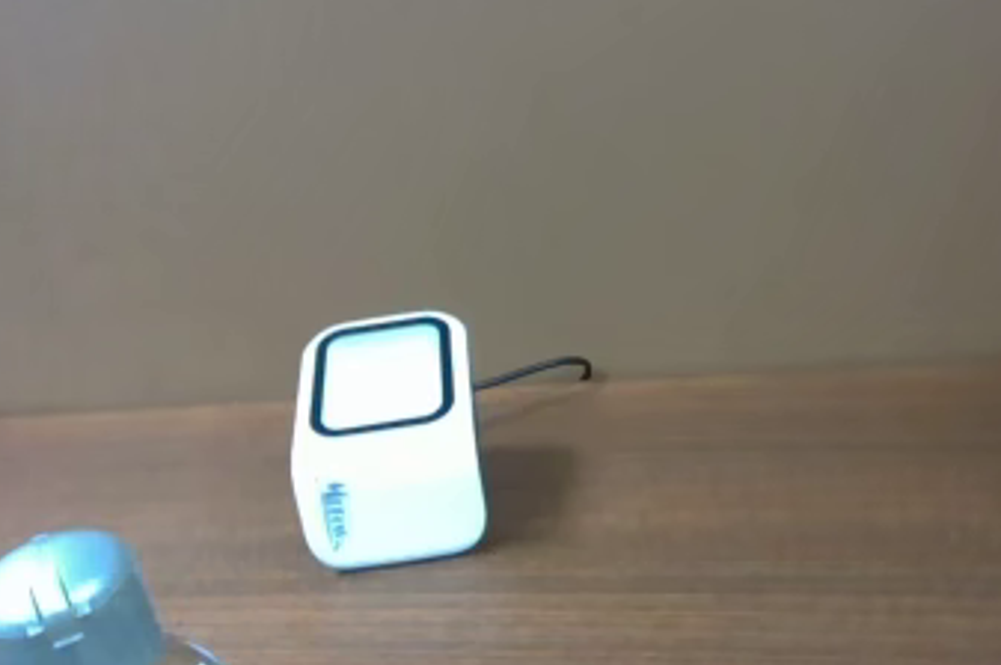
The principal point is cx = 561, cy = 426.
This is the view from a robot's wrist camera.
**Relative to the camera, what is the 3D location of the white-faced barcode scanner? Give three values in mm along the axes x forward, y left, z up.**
(453, 81, -24)

